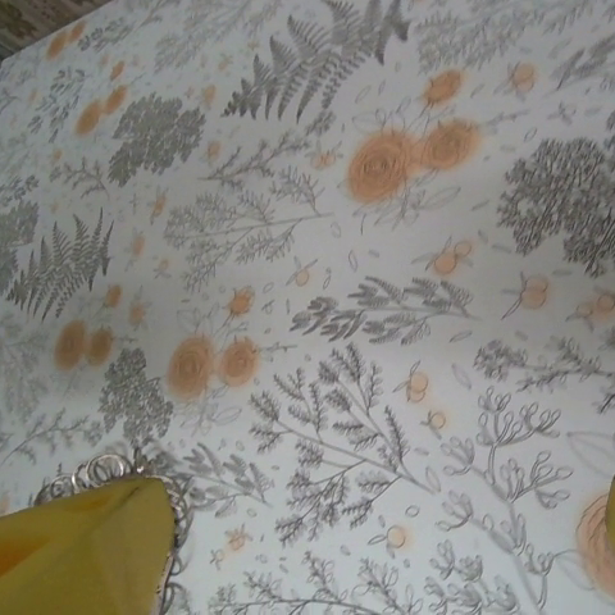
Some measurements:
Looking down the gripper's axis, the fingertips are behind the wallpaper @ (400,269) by 17.6 centimeters.
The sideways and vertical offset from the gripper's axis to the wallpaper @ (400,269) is 0.9 centimeters right and 2.1 centimeters down.
